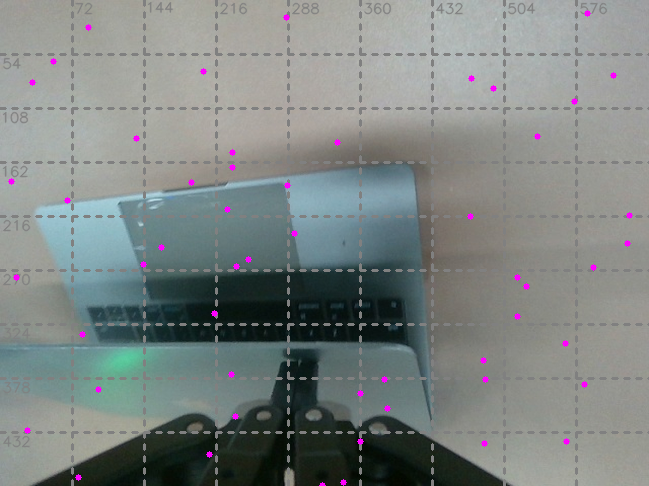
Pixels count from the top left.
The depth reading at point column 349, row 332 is 29.0 centimeters.
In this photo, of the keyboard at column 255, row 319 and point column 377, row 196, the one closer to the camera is point column 377, row 196.
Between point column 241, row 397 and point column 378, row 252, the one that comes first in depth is point column 241, row 397.
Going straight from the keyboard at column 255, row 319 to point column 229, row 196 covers 9.8 centimeters.
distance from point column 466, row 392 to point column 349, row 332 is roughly 10.0 centimeters
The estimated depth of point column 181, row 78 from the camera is 25.9 centimeters.
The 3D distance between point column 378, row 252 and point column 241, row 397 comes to 12.3 centimeters.
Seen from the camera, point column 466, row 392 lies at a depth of 29.4 centimeters.
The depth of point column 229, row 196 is 27.2 centimeters.
